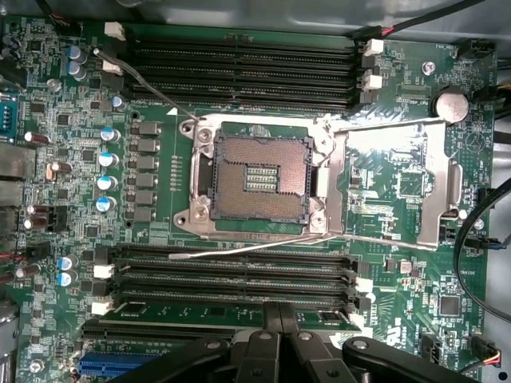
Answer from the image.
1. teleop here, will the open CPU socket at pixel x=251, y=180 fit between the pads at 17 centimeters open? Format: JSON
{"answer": true}
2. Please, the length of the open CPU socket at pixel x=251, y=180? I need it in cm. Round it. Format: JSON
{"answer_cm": 14}
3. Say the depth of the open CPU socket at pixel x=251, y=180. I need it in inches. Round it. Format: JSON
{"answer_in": 8}
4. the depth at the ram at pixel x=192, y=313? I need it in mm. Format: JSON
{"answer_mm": 177}
